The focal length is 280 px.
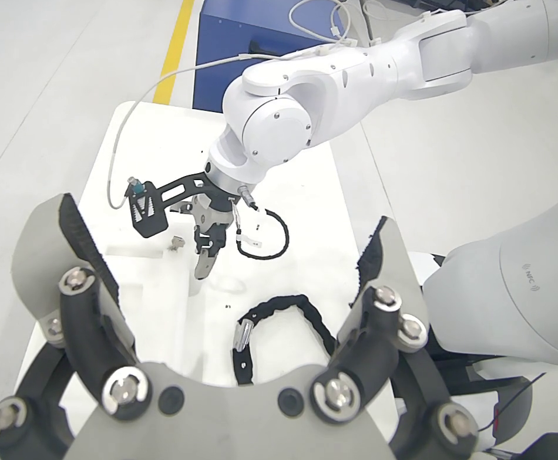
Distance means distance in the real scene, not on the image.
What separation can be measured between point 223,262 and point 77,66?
1.800 meters

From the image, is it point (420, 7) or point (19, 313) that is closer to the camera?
point (19, 313)

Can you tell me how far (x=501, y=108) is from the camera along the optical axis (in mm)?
2851

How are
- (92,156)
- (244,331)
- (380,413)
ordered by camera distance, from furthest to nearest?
(92,156) > (380,413) > (244,331)

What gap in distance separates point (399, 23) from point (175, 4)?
270.7cm

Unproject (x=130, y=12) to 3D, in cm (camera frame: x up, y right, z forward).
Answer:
(173.2, -115.9, 187.9)

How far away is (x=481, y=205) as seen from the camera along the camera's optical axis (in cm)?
197.5

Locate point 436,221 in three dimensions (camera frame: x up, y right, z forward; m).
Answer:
(0.053, 0.908, 1.764)

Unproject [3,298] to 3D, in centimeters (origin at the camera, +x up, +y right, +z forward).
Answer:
(-24.8, -94.6, 82.4)

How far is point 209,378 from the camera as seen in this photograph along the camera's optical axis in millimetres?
442

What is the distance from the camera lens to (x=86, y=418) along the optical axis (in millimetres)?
338

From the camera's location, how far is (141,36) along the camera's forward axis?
5.790 feet

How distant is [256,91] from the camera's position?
0.273m

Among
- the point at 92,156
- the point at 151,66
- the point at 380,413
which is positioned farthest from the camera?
the point at 151,66

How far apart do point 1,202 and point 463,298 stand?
153.1 centimetres

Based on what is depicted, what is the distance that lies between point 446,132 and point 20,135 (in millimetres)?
2836

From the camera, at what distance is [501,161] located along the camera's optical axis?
2.333 meters

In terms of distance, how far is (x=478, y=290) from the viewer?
50.6 cm

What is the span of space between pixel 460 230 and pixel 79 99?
232.7 centimetres

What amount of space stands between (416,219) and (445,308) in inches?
49.88

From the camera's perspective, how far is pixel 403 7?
3.764m

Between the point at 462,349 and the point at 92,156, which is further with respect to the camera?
the point at 92,156

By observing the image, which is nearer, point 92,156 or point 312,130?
point 312,130
